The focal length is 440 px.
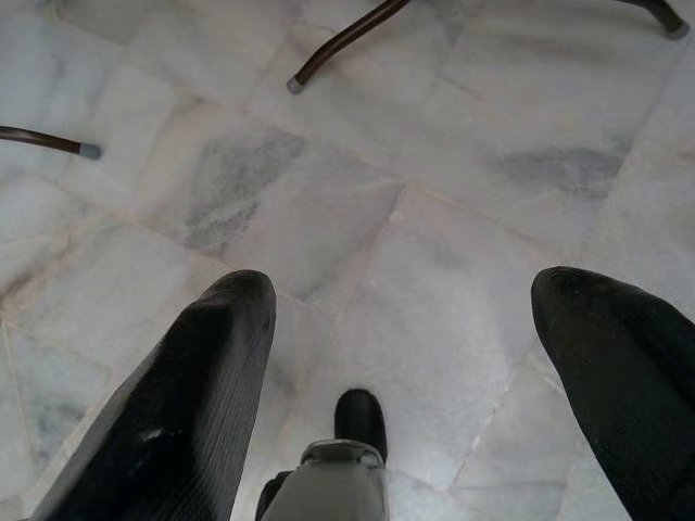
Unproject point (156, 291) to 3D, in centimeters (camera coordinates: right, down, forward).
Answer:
(-31.8, 5.4, 72.6)

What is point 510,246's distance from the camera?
0.675 metres

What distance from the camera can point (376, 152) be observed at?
2.408 ft

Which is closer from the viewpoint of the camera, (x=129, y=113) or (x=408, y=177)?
(x=408, y=177)

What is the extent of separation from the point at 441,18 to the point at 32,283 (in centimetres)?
85.9

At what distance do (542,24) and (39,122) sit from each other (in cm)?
95.9

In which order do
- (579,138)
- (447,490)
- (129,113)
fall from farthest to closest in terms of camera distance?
(129,113) → (579,138) → (447,490)

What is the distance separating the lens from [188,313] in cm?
7.5

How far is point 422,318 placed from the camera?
2.186 feet

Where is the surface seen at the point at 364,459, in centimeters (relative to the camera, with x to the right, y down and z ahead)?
(1.4, 17.3, 37.9)

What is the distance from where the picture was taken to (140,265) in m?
0.739

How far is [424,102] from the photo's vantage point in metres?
0.744

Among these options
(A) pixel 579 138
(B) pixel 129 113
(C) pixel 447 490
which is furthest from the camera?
(B) pixel 129 113

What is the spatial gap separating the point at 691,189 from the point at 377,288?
50.3cm

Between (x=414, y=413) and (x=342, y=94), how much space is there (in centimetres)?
53.9

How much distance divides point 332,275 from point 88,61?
67.2cm

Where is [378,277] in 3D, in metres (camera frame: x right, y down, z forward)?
(0.047, 0.029, 0.688)

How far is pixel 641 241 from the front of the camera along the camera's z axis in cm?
65.7

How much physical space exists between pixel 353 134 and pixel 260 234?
234mm

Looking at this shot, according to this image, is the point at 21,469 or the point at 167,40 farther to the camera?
the point at 167,40

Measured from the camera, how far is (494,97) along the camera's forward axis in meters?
0.735

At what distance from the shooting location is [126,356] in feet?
2.323
